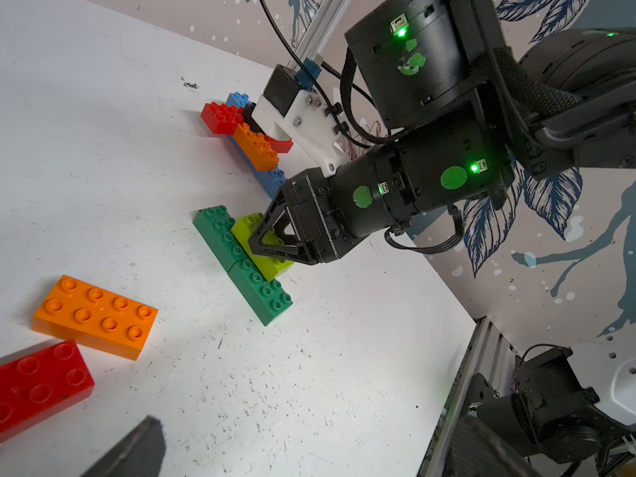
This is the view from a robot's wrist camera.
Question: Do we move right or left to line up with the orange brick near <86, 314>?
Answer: left

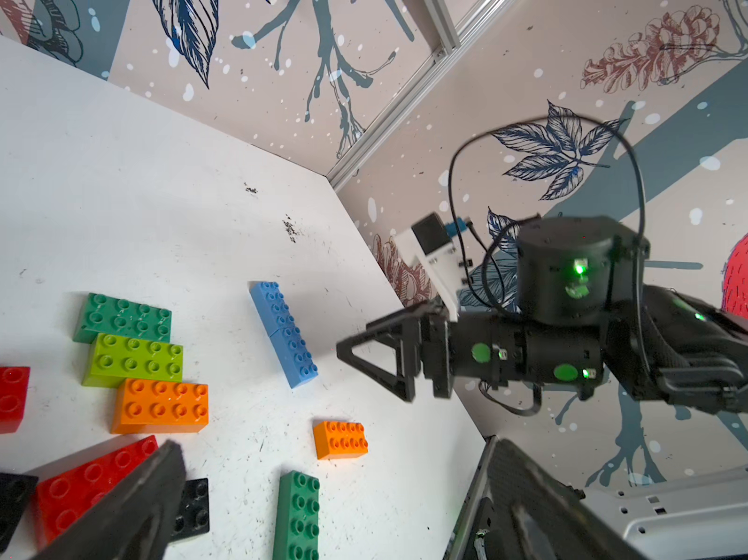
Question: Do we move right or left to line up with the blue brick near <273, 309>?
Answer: left

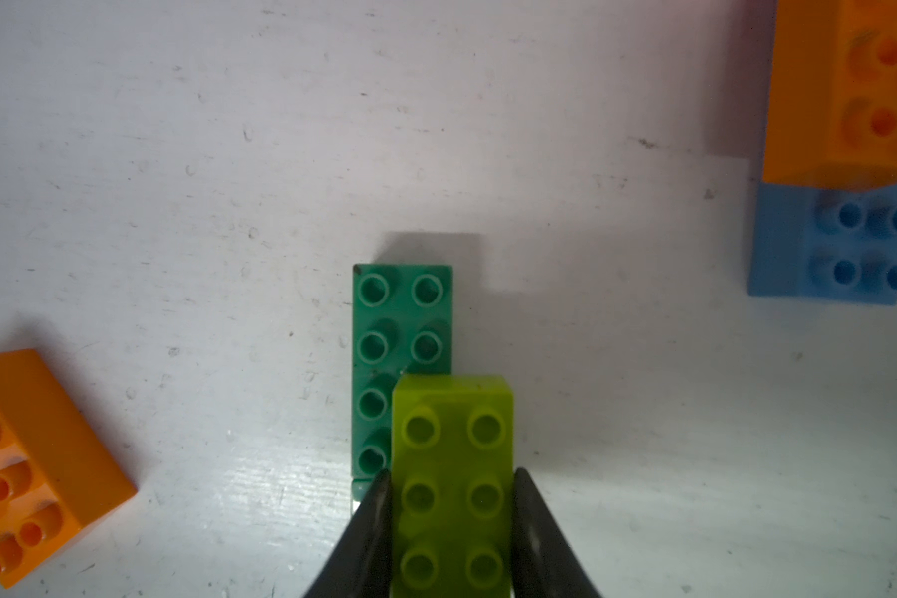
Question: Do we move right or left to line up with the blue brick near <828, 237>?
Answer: right

